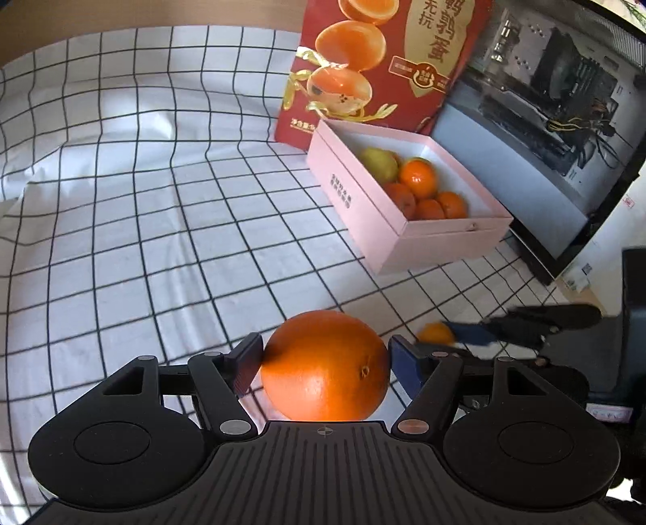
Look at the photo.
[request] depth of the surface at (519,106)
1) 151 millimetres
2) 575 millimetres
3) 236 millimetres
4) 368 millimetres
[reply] 4) 368 millimetres
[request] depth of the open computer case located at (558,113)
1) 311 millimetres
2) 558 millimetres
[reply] 1) 311 millimetres
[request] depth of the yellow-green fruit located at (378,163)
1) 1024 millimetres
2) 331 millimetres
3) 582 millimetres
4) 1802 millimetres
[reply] 2) 331 millimetres
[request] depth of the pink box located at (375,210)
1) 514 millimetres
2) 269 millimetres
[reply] 2) 269 millimetres
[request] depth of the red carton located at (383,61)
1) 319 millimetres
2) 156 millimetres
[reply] 1) 319 millimetres
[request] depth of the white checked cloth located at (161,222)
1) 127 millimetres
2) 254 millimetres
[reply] 2) 254 millimetres
